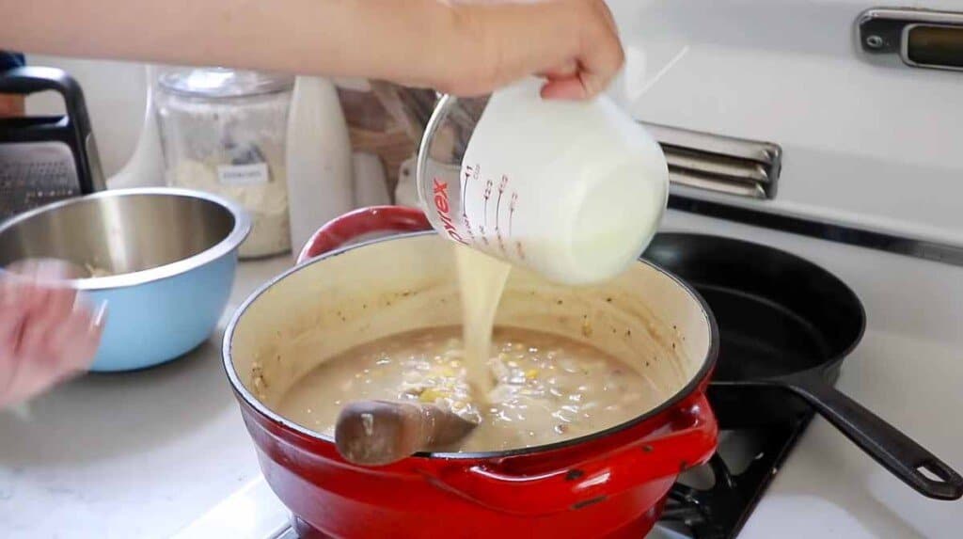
Operator: What's the range from the camera to the pyrex measuring cup at (543, 181)? (in millimetres) Don't use digits.
Robot: seven hundred thirty-six millimetres
Operator: What's farther from the viewpoint: the wooden spoon at (395, 430) or the spot at (781, 55)?
Robot: the spot at (781, 55)
Operator: Say the depth of the jar lid at (223, 82). (in millimetres) Don't use digits.
Robot: one thousand one hundred eighty-one millimetres
Operator: Let me check the distance from the pyrex measuring cup at (543, 181) to the wooden spoon at (395, 430). (in millimetres) Don't use digits.
Robot: one hundred forty-six millimetres
Operator: distance the spot at (943, 344) and the spot at (781, 55)
(in millimetres) Don't use digits.
Robot: two hundred twelve millimetres
Operator: Report the depth value at the glass storage jar at (229, 142). (in millimetres) Don't use digits.
Robot: one thousand one hundred seventy-three millimetres
